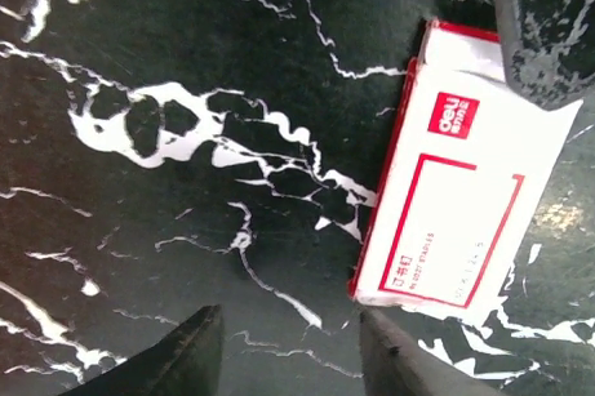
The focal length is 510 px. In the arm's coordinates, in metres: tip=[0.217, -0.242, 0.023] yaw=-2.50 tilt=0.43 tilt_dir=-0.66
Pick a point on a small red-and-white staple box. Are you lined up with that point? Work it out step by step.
Small red-and-white staple box: at (462, 209)
Where the gripper would land: (295, 293)
Offset right in the image ≈ 0.045 m
Offset up in the image ≈ 0.036 m
Image right, in the arm's axes = (cos(yaw), sin(yaw)) = (cos(-2.50), sin(-2.50)) = (-0.801, -0.598)
Image up, in the arm's axes = (-sin(yaw), cos(yaw)) = (0.598, -0.801)
Move = offset right * image right + offset up * image up = 0.045 * (-0.801, -0.598) + 0.036 * (0.598, -0.801) = (-0.015, -0.056) m
Goal = tip + move = (0.217, -0.242) + (-0.015, -0.056) = (0.202, -0.298) m
Distance to move = sqrt((-0.015)^2 + (-0.056)^2) = 0.058 m
Lined up (within 0.02 m)? 0.058 >= 0.02, so no
